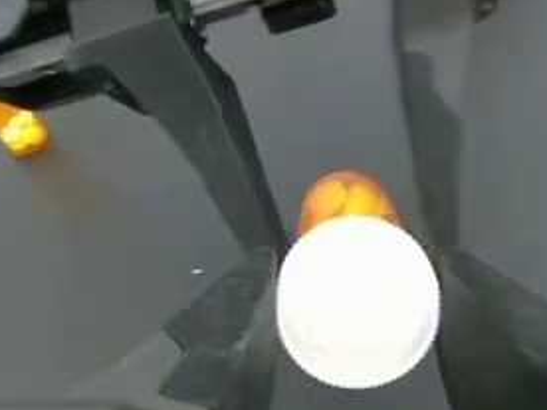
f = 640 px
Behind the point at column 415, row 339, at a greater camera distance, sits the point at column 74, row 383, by 6.9 inches.
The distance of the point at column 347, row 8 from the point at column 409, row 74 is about 9.6 inches.
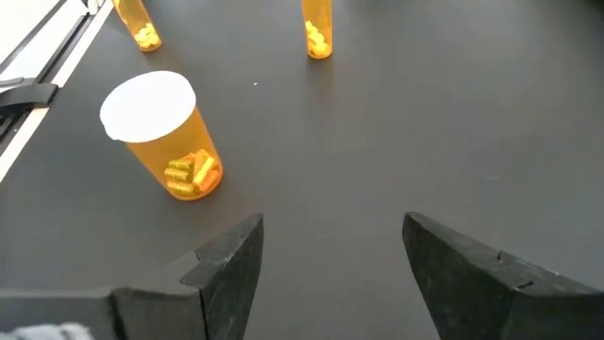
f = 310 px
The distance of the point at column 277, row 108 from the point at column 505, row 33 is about 8.3 inches.
